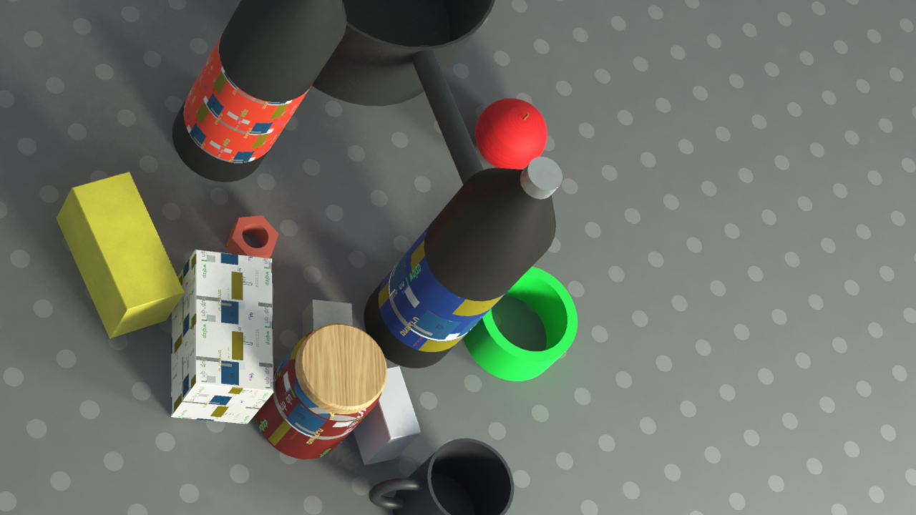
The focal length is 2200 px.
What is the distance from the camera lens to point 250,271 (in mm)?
1880

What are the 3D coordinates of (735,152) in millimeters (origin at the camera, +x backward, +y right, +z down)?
(-2233, 282, -106)

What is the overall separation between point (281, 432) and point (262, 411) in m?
0.029

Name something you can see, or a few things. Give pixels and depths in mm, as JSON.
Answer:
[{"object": "jar", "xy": [323, 390], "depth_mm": 1809}, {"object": "box", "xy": [222, 337], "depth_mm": 1844}]

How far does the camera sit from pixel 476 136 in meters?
2.088

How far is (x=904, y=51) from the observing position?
237.7 centimetres

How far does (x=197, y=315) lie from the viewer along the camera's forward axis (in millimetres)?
1844

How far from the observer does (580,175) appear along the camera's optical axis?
2.149 m

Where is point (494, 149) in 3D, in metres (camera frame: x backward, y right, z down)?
(-2.073, 0.034, -0.102)

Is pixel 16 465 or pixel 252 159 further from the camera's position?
pixel 252 159

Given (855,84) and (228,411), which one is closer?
(228,411)

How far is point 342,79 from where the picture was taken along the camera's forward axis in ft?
6.726

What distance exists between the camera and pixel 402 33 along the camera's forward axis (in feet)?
7.006

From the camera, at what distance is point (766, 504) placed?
2.070 metres

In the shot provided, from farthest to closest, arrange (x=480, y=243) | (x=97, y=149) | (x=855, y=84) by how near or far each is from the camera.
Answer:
1. (x=855, y=84)
2. (x=97, y=149)
3. (x=480, y=243)

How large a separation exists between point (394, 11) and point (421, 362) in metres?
0.374

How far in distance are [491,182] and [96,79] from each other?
422 millimetres

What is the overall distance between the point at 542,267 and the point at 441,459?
257 millimetres
